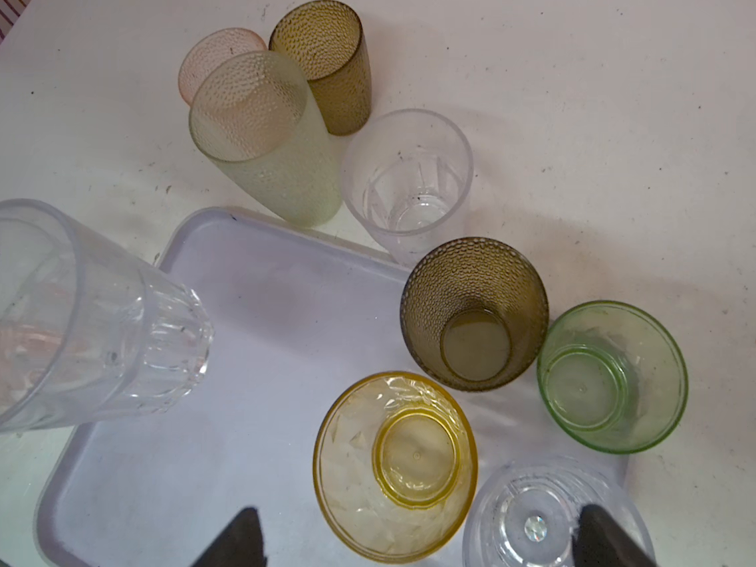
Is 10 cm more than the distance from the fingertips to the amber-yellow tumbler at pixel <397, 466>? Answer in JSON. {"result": false}
